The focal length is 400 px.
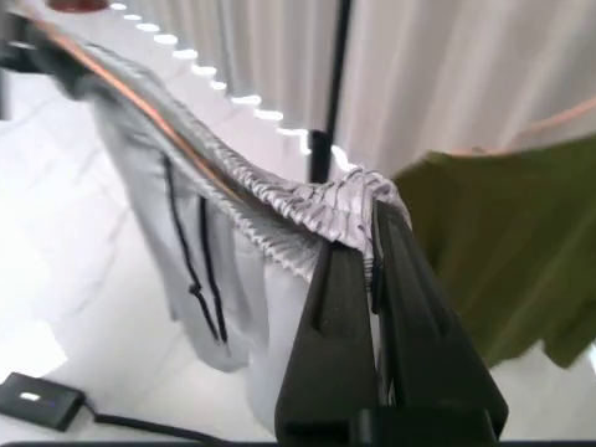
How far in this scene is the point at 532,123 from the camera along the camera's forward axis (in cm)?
102.5

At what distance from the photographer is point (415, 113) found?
131.4cm

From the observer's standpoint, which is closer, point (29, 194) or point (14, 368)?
point (14, 368)

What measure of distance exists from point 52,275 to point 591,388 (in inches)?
69.69

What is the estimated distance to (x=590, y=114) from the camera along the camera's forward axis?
904 mm

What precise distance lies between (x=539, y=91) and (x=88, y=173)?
1637 mm

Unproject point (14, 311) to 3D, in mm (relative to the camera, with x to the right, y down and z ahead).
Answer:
(-857, 265, 1272)

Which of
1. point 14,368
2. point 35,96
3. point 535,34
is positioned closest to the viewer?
point 535,34

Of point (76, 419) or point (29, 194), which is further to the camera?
point (29, 194)

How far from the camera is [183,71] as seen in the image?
85.17 inches

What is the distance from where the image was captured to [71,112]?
1.932 m

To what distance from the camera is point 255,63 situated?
179.0 cm

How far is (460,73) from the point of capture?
1118 mm

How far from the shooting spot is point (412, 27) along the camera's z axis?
1.123 metres

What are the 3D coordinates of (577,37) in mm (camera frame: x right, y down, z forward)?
(633, -421, 848)

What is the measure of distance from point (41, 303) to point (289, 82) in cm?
119.9

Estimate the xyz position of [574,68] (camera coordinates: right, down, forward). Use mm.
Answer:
(651, -365, 886)

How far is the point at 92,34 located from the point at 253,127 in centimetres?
120.5

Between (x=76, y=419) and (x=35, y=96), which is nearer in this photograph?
(x=76, y=419)

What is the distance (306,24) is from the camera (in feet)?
4.712

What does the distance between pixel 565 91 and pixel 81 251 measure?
1.549m

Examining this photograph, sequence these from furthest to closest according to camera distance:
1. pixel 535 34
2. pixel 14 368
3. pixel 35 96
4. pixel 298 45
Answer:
pixel 35 96
pixel 298 45
pixel 14 368
pixel 535 34

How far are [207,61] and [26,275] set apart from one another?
129.2 cm
